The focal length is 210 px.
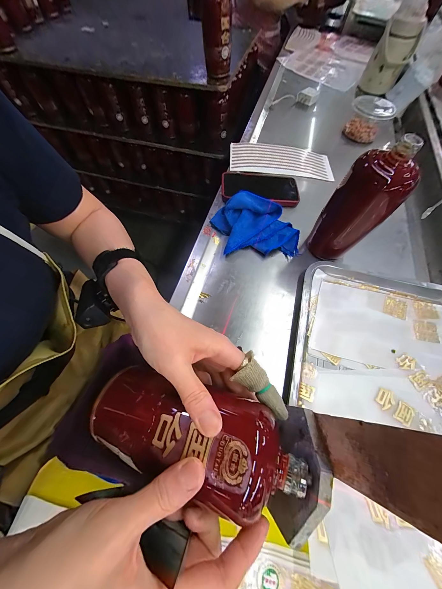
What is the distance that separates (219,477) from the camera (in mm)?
143

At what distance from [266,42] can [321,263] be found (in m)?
1.35

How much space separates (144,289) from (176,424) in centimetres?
12.2

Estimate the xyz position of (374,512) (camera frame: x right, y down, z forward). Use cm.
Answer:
(16.7, 23.7, 22.7)

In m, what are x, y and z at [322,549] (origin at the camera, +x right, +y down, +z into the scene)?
(0.100, 0.251, 0.206)

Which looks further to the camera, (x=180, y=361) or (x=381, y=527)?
(x=381, y=527)

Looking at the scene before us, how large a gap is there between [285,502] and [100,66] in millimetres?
1203

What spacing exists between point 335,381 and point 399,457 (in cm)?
20.4

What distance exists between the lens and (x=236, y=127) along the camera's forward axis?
86.1 cm

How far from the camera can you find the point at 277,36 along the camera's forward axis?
1.01 meters

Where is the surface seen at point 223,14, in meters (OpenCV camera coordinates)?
(0.006, -0.718, 0.537)

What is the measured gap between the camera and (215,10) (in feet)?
1.84

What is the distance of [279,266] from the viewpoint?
1.269 ft

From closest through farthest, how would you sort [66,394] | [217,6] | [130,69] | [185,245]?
[66,394] < [217,6] < [130,69] < [185,245]

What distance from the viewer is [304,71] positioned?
81.1cm

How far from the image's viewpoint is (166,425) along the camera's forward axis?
0.17 m

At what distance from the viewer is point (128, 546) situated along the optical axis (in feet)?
0.40

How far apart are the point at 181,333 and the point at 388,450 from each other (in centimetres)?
15.2

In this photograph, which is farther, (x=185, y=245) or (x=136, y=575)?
(x=185, y=245)

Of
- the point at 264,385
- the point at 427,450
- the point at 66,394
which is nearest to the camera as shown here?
the point at 427,450

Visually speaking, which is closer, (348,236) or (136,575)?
(136,575)

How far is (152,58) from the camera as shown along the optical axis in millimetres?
779

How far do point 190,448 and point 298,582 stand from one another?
207 mm
